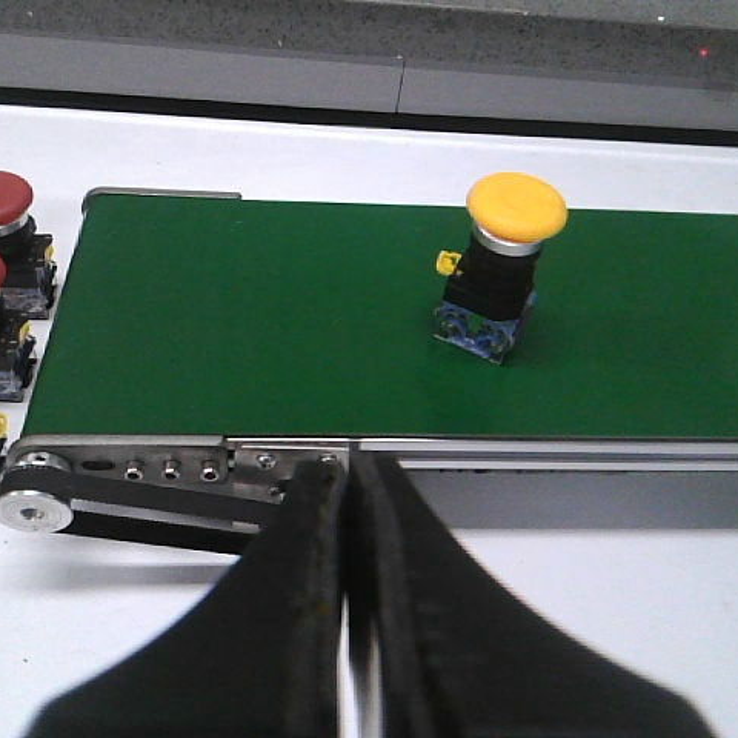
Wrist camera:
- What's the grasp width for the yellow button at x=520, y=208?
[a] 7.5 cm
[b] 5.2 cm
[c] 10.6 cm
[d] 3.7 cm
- d
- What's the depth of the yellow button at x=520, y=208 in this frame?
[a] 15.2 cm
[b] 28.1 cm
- b
